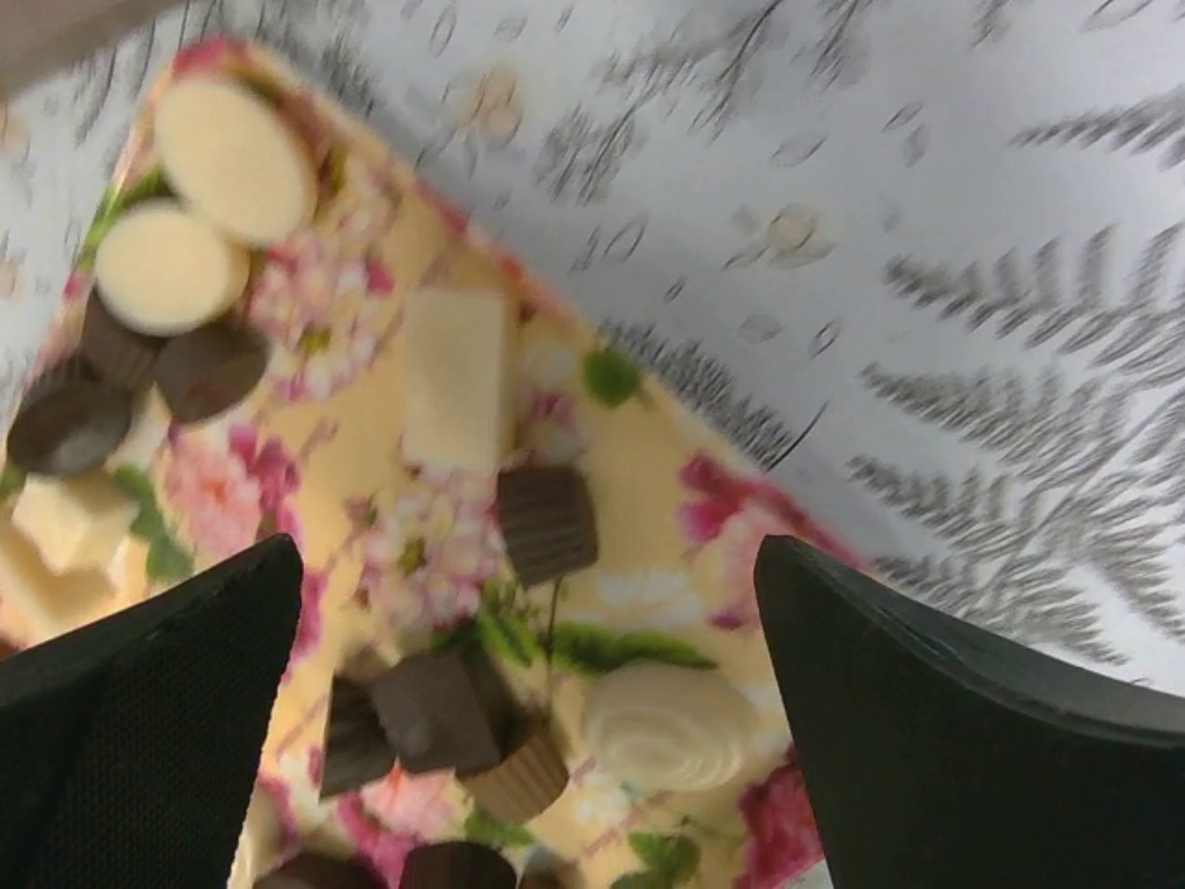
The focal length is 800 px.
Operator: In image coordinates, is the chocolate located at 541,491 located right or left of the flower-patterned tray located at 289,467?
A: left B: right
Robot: B
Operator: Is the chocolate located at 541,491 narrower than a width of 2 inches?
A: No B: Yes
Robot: B
